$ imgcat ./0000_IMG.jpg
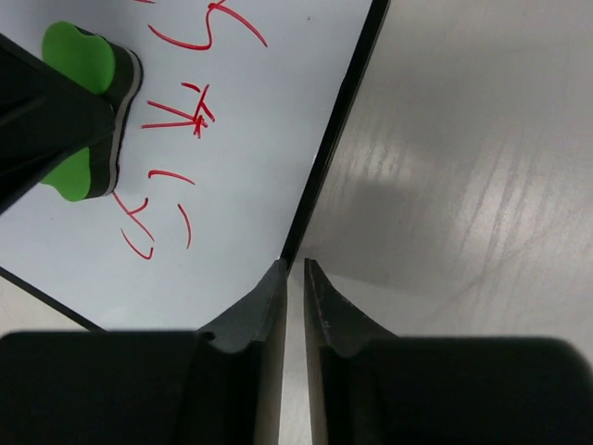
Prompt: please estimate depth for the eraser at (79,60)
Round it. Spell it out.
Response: Six inches.

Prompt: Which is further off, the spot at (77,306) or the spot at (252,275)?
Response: The spot at (77,306).

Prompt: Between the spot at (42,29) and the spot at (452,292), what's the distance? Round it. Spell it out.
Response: Nine inches.

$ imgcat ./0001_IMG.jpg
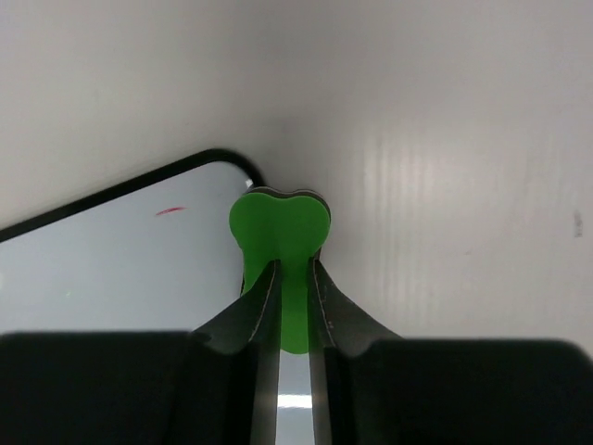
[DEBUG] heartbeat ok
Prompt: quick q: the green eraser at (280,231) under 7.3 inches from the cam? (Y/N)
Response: Y.

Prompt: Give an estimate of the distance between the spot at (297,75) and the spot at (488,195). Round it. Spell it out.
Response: Four inches.

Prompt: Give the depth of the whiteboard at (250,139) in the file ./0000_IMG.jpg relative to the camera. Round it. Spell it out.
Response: Six inches.

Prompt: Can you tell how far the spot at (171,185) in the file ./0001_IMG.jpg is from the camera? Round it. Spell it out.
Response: Six inches.

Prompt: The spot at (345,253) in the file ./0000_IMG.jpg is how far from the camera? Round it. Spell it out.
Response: Six inches.

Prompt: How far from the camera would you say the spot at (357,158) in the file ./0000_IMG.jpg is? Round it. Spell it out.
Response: Six inches.

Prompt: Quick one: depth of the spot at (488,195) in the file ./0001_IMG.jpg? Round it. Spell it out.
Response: Six inches.

